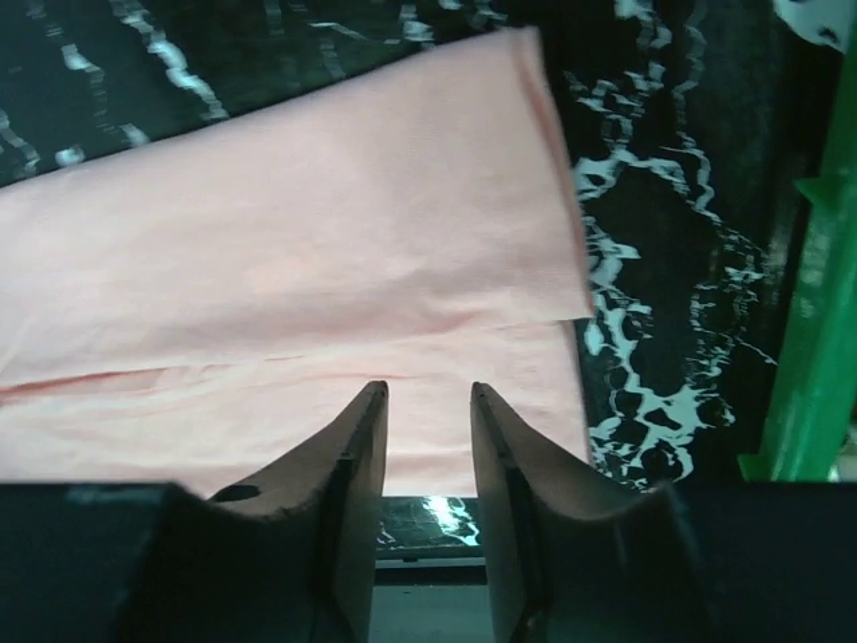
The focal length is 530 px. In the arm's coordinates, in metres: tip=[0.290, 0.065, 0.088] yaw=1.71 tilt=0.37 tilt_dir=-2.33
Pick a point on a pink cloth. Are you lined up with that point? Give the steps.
Pink cloth: at (209, 284)
Going straight down, the gripper lands at: (475, 270)
Error right in the picture ~ -0.129 m
Error up in the picture ~ -0.021 m
Picture right, in the arm's axes = (cos(yaw), sin(yaw)) = (cos(1.71), sin(1.71)) = (-0.139, 0.990)
Picture up, in the arm's axes = (-sin(yaw), cos(yaw)) = (-0.990, -0.139)
Move = error right * picture right + error up * picture up = -0.129 * (-0.139, 0.990) + (-0.021) * (-0.990, -0.139) = (0.039, -0.125) m
Goal = tip + move = (0.290, 0.065) + (0.039, -0.125) = (0.329, -0.060) m
Length of the move = sqrt(0.039**2 + (-0.125)**2) = 0.131 m
Lined up (within 0.02 m)? 0.131 >= 0.02, so no
